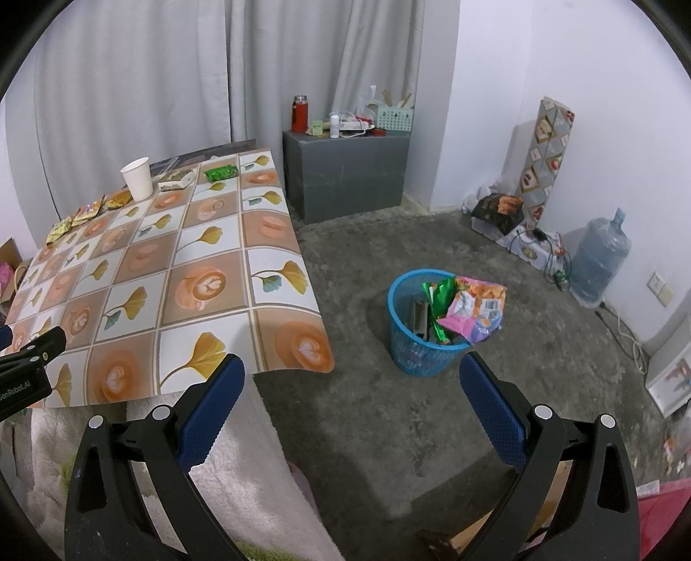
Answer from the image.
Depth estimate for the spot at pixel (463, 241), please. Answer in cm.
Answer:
120.7 centimeters, roughly.
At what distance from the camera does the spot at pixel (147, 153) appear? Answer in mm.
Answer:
Its depth is about 843 millimeters.
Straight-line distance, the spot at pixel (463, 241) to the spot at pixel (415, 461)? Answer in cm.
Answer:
101.2 centimeters
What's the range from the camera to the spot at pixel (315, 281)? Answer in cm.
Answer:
95.1 centimeters from the camera.
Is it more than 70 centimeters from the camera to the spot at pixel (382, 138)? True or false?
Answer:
true
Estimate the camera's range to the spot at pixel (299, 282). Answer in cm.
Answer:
Estimated at 28.8 centimeters.
